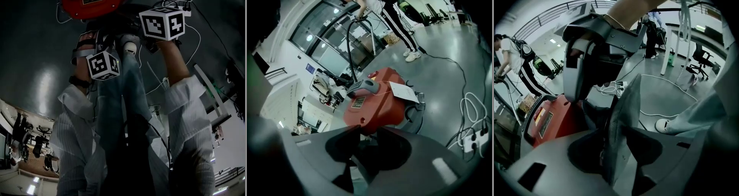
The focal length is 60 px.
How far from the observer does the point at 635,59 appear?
1523 mm

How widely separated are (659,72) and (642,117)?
0.96 meters

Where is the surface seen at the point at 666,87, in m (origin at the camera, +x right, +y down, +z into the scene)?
(0.708, -0.154, 0.709)

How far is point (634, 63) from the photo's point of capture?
1334mm

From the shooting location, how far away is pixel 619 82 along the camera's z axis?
900mm

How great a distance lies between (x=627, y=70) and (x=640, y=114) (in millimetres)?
934

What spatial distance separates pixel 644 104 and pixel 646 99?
0.08 m

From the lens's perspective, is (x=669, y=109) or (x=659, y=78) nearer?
(x=669, y=109)

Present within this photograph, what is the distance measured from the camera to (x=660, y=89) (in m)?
0.70

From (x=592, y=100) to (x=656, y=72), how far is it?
1.19 m

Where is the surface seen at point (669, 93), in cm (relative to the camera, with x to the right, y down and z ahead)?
(68.4, -6.3, 63.8)

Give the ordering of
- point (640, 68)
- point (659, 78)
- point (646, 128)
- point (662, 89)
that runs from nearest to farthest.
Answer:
point (646, 128) → point (662, 89) → point (659, 78) → point (640, 68)

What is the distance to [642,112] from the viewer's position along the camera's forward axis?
1.852 ft

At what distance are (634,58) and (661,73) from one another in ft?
3.37

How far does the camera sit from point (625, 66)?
1.27 m

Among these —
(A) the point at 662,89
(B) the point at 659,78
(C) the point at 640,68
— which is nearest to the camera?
(A) the point at 662,89

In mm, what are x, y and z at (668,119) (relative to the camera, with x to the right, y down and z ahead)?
(495, 201, 458)

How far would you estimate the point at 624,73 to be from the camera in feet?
3.56

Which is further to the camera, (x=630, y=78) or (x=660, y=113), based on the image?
(x=630, y=78)

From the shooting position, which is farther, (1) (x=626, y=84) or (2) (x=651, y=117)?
(1) (x=626, y=84)

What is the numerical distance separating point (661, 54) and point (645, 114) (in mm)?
2583

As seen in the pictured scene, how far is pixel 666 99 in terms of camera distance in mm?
597

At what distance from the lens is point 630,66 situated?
125.3cm
